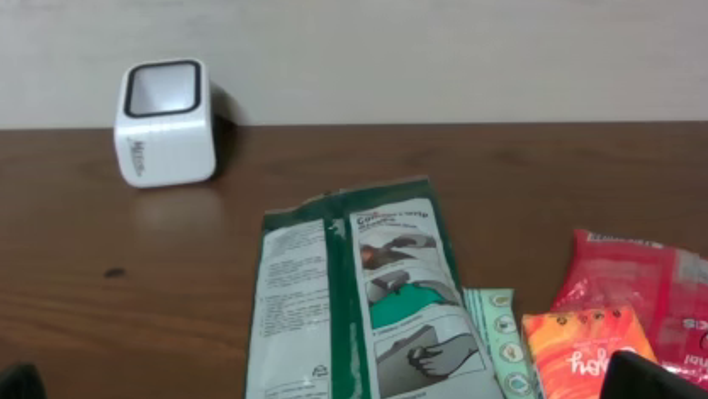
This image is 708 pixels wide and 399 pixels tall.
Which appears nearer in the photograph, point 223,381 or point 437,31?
point 223,381

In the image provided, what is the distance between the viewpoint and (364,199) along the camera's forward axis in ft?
1.387

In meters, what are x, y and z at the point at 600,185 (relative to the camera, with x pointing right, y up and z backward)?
(0.208, 0.011, -0.484)

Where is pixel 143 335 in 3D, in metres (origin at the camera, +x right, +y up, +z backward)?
(-0.135, -0.087, -0.343)

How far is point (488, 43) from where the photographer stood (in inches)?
22.11

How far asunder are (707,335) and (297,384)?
7.93 inches

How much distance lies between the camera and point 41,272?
403 millimetres

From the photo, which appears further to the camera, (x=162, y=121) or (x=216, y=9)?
(x=216, y=9)

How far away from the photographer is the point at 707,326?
0.923 feet

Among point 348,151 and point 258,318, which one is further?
point 348,151

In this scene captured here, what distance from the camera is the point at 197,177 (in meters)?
0.502

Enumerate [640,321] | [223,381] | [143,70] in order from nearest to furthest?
[640,321]
[223,381]
[143,70]

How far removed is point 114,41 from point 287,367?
1.480ft

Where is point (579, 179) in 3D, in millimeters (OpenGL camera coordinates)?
(195, 18, -493)

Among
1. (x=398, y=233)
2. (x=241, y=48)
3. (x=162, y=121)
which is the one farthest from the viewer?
(x=241, y=48)

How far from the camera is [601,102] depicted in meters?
0.587

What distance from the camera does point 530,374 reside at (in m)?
0.266

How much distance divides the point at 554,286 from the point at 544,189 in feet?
0.426

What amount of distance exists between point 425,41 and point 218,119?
0.245 metres

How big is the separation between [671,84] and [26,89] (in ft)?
2.311

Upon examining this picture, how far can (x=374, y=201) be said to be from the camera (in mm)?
416

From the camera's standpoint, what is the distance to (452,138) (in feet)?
1.885

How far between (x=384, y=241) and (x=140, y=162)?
10.00 inches
